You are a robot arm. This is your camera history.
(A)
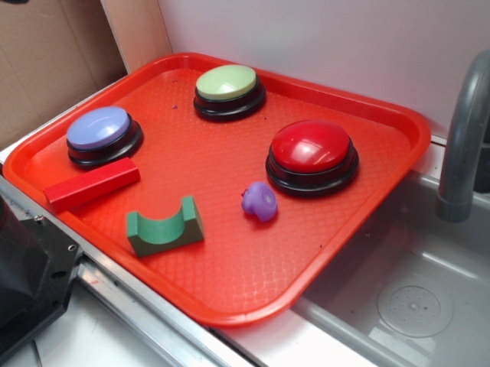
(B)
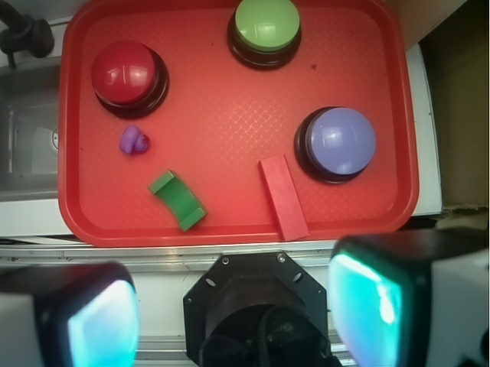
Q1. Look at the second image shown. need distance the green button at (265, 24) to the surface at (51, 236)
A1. About 0.341 m.

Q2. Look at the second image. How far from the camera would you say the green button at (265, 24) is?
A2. About 0.259 m.

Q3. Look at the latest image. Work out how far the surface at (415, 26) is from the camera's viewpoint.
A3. About 0.272 m.

